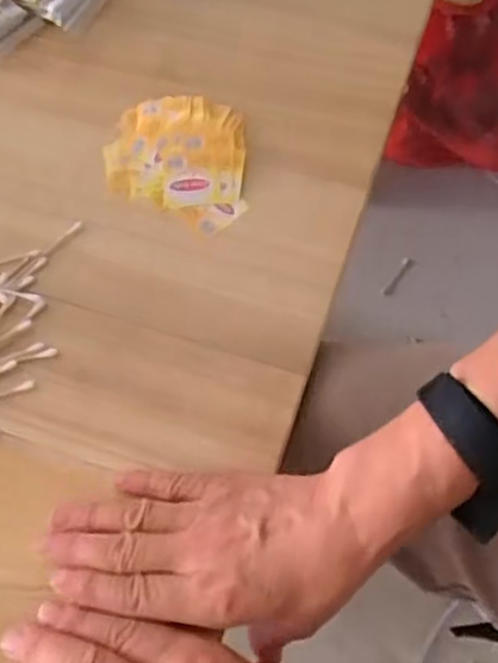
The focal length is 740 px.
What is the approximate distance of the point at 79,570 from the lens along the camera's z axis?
416mm

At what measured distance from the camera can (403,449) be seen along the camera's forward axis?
377 millimetres

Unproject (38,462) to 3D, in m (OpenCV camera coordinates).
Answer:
(-0.125, 0.076, 0.459)

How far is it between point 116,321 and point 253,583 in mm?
195

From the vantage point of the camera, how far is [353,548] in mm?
375

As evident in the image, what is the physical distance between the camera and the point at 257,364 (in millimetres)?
478

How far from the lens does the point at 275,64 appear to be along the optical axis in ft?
1.899

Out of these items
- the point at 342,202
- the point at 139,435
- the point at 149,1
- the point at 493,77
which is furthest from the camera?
the point at 493,77

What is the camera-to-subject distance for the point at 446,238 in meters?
1.096

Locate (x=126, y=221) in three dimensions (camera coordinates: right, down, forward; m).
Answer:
(-0.087, -0.080, 0.530)

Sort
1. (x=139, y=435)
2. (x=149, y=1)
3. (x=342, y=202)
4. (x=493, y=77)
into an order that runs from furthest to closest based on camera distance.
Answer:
(x=493, y=77), (x=149, y=1), (x=342, y=202), (x=139, y=435)

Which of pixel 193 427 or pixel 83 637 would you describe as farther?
pixel 193 427

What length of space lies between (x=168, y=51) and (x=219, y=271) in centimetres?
22.2

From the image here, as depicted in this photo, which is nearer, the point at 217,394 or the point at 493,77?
the point at 217,394

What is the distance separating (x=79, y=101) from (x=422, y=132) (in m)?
0.683

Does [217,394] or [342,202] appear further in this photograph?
[342,202]

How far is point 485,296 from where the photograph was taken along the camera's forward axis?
1.075m

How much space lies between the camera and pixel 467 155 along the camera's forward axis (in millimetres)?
1138

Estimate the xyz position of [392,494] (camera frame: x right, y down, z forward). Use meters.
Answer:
(0.071, 0.079, 0.370)

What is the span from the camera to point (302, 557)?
0.380 m

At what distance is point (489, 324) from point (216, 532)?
0.761 meters

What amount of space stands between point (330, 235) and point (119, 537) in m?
0.241

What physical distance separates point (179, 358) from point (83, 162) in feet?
0.594
